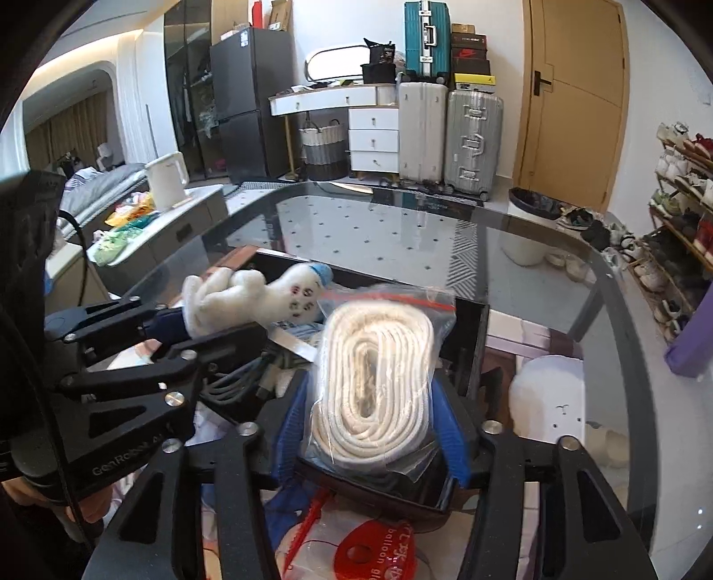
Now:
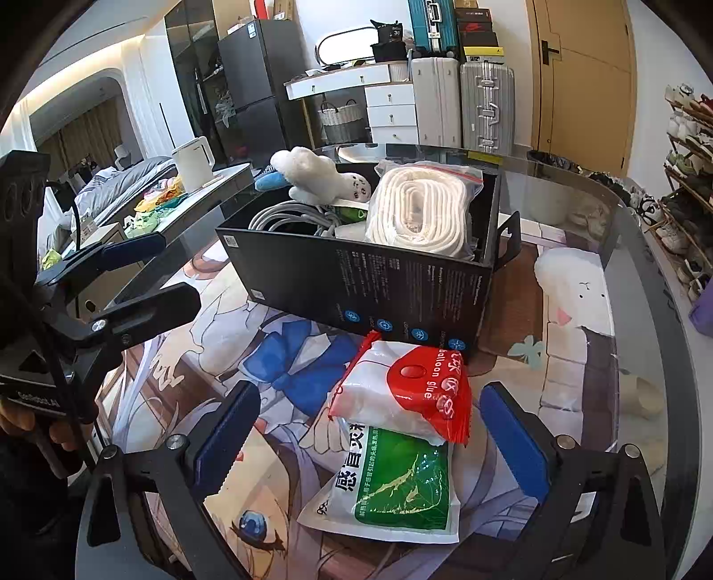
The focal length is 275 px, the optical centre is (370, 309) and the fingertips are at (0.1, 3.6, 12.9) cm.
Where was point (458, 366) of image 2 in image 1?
[405, 551]
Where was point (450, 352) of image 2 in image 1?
[399, 532]
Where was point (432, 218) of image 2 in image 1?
[386, 399]
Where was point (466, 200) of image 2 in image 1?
[433, 351]
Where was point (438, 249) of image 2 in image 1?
[393, 451]
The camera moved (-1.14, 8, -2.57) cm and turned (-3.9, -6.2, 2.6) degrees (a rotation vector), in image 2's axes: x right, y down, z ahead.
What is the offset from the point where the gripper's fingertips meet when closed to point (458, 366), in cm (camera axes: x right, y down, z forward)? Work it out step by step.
Match in image 1: (405, 551)
Lens distortion: too large to triangulate
Depth by eye ≈ 12.3 cm
Right of the camera ≈ 4.2 cm
Down from the camera ≈ 2.7 cm
From the fingertips = (right, down, depth) − fingertips = (4.2, 2.7, 12.3) − (0.1, 3.6, 12.9) = (4.1, -0.9, -0.6) cm
Between the fingers? maybe
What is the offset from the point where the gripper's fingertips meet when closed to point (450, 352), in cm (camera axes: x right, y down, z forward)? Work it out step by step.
Match in image 1: (399, 532)
Lens distortion: too large to triangulate
Depth by eye ≈ 13.3 cm
Right of the camera ≈ 4.0 cm
Down from the camera ≈ 2.2 cm
From the fingertips = (right, down, depth) − fingertips = (4.0, 2.2, 13.3) − (0.1, 3.6, 12.9) = (3.9, -1.4, 0.4) cm
Between the fingers? maybe
